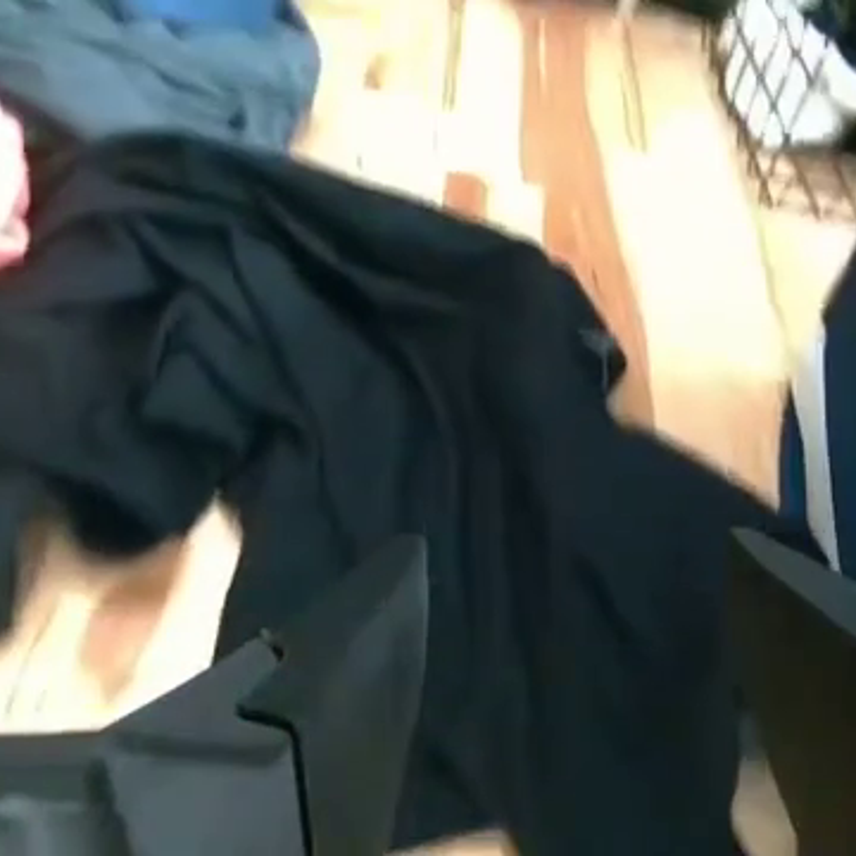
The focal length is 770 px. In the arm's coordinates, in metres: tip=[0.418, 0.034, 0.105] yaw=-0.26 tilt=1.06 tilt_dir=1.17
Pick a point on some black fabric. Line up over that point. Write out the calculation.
Black fabric: pixel (336, 452)
Where the gripper would land: (452, 766)
Error right in the picture ≈ -0.041 m
Error up in the picture ≈ 0.080 m
Picture right, in the arm's axes = (cos(yaw), sin(yaw)) = (cos(-0.26), sin(-0.26)) = (0.966, -0.257)
Picture up, in the arm's axes = (-sin(yaw), cos(yaw)) = (0.257, 0.966)
Move = error right × picture right + error up × picture up = -0.041 × (0.966, -0.257) + 0.080 × (0.257, 0.966) = (-0.019, 0.088) m
New position = tip + move = (0.418, 0.034) + (-0.019, 0.088) = (0.399, 0.122) m
Distance to move = √((-0.019)² + 0.088²) = 0.090 m
Already lined up (within 0.02 m)? 0.090 ≥ 0.02, so no
